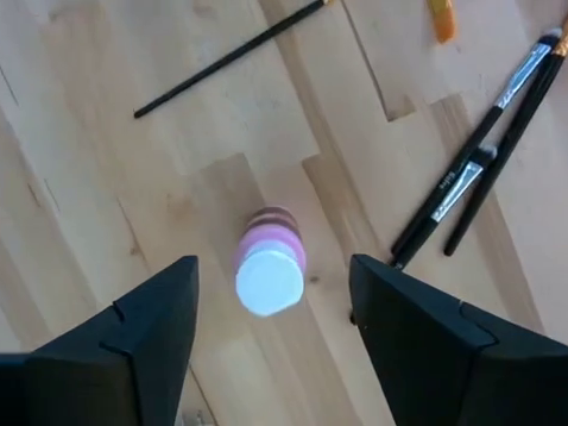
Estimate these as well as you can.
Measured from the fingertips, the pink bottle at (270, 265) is 40 millimeters away.
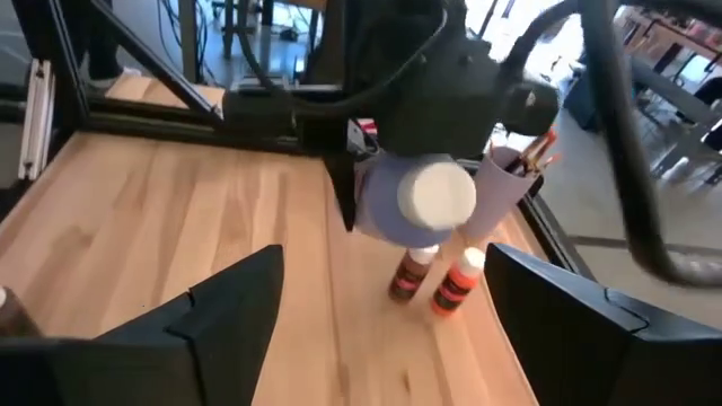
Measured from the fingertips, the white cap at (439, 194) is 52 millimeters away.
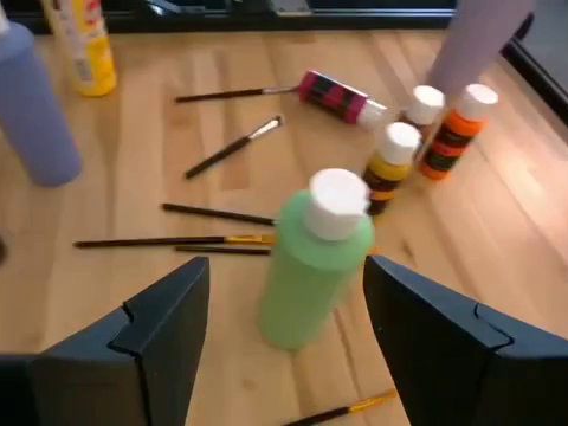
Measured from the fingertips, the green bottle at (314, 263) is 76 millimeters away.
